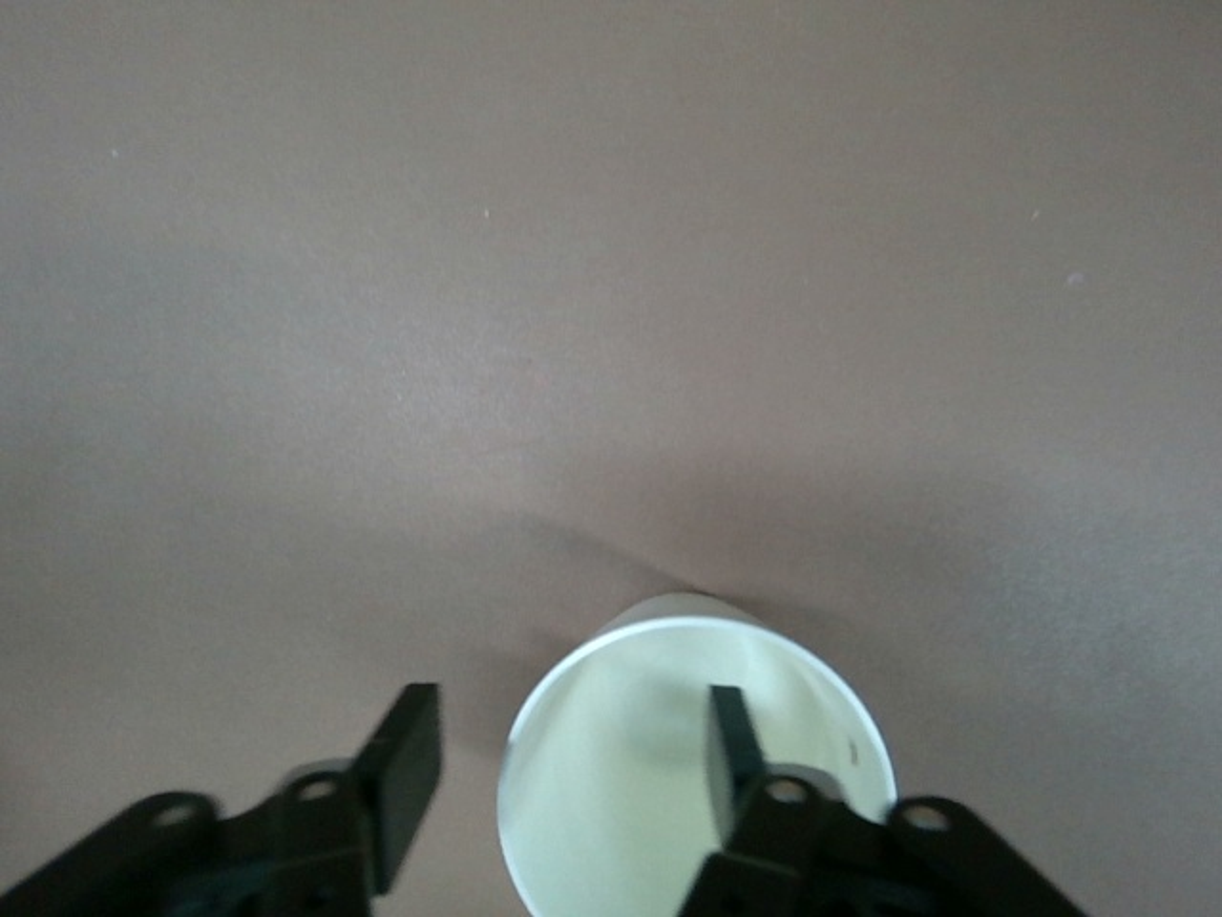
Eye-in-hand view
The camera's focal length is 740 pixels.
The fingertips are six centimetres off the table.
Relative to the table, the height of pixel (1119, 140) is zero centimetres.
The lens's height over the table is twenty-three centimetres.
